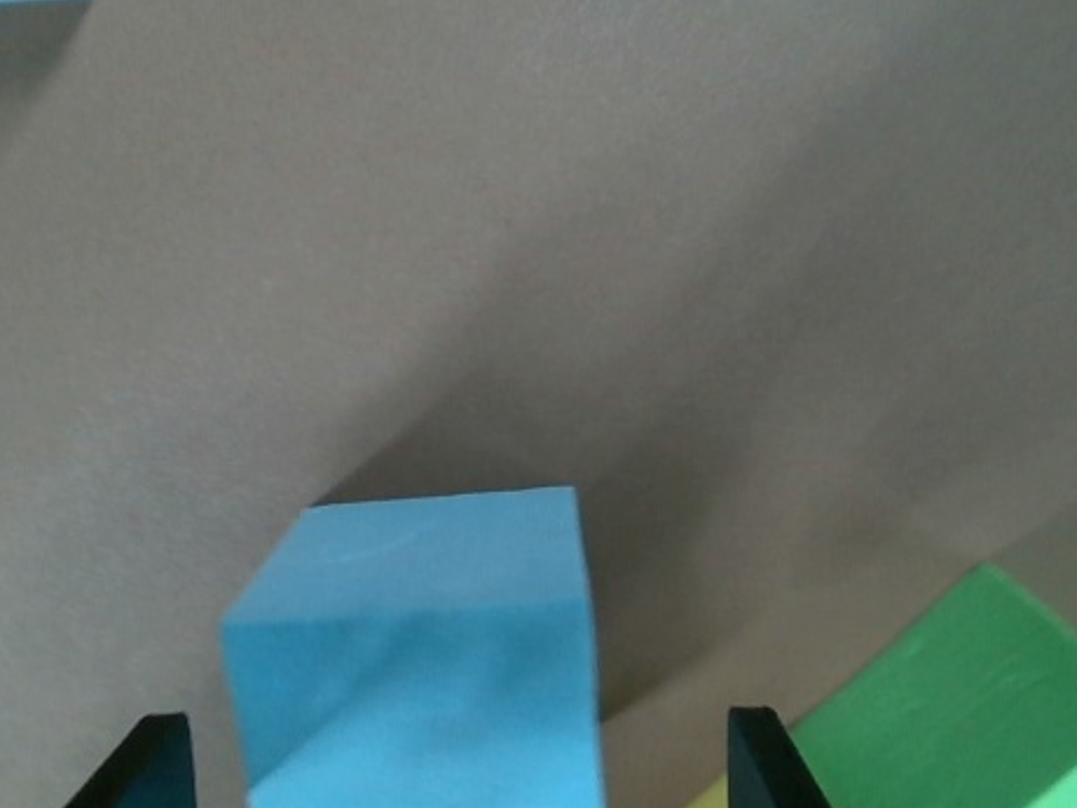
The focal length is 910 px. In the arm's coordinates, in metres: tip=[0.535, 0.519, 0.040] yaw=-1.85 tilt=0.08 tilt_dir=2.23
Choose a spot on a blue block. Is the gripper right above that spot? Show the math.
Blue block: at (427, 720)
Spot straight below the gripper: (460, 724)
Error right in the picture ≈ -0.003 m
Error up in the picture ≈ 0.013 m
Picture right, in the arm's axes = (cos(yaw), sin(yaw)) = (cos(-1.85), sin(-1.85)) = (-0.276, -0.961)
Picture up, in the arm's axes = (-sin(yaw), cos(yaw)) = (0.961, -0.276)
Move = error right × picture right + error up × picture up = -0.003 × (-0.276, -0.961) + 0.013 × (0.961, -0.276) = (0.013, -0.001) m
New position = tip + move = (0.535, 0.519) + (0.013, -0.001) = (0.548, 0.518) m
Length of the move = √(0.013² + (-0.001)²) = 0.013 m
Lined up (within 0.02 m)? 0.013 < 0.02, so yes
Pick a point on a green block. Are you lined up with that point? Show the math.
Green block: at (996, 745)
Spot straight below the gripper: (460, 724)
Error right in the picture ≈ 0.097 m
Error up in the picture ≈ -0.004 m
Picture right, in the arm's axes = (cos(yaw), sin(yaw)) = (cos(-1.85), sin(-1.85)) = (-0.276, -0.961)
Picture up, in the arm's axes = (-sin(yaw), cos(yaw)) = (0.961, -0.276)
Move = error right × picture right + error up × picture up = 0.097 × (-0.276, -0.961) + (-0.004) × (0.961, -0.276) = (-0.031, -0.092) m
New position = tip + move = (0.535, 0.519) + (-0.031, -0.092) = (0.504, 0.427) m
Length of the move = √((-0.031)² + (-0.092)²) = 0.097 m
Lined up (within 0.02 m)? 0.097 ≥ 0.02, so no
